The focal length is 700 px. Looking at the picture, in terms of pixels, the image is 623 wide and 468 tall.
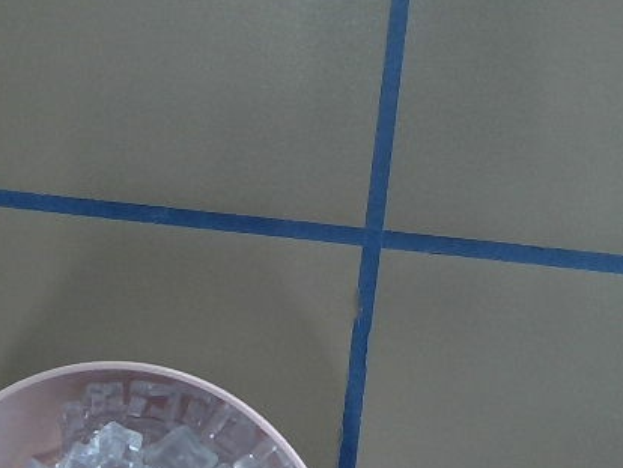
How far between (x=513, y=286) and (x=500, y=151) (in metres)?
0.07

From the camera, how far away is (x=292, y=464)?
29.6cm

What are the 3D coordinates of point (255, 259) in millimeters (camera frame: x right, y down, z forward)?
(-32, 14, 391)

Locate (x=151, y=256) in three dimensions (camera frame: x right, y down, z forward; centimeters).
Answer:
(-9.1, 1.3, 39.3)

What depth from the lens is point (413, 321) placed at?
386 millimetres

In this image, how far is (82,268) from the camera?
39.3cm

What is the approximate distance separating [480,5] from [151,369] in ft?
0.88

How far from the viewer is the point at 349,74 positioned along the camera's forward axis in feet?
1.30

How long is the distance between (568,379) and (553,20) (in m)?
0.20

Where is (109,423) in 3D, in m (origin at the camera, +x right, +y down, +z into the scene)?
(-0.100, 0.094, 0.338)

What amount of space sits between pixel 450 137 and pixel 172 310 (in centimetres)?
18.4

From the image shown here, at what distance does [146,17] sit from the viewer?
403mm

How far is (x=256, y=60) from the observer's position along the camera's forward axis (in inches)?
15.71

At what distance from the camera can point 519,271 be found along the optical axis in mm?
387

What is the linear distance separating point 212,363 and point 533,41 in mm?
252

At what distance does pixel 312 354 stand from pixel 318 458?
57 millimetres

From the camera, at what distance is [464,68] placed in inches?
15.57

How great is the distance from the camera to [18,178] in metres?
0.40
